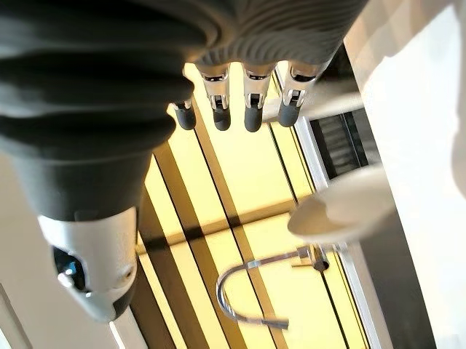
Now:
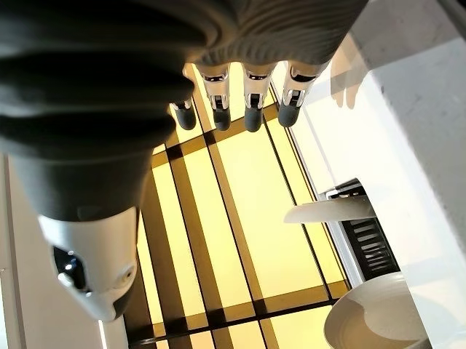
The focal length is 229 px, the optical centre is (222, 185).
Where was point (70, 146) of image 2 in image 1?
on the gripper
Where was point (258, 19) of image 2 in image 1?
on the gripper
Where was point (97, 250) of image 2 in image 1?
on the gripper
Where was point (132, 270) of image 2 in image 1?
on the gripper
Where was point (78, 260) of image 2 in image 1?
on the gripper
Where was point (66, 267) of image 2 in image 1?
on the gripper
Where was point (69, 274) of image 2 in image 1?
on the gripper
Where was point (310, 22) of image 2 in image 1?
on the gripper
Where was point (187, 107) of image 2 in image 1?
on the gripper
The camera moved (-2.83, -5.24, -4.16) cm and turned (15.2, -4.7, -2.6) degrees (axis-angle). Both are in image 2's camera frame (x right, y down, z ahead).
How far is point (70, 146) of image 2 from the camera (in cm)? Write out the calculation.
In image 1: it moves with the camera, so can't triangulate
Depth ≈ 5.0 cm
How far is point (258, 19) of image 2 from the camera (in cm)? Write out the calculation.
In image 1: it moves with the camera, so can't triangulate
Depth ≈ 6.2 cm
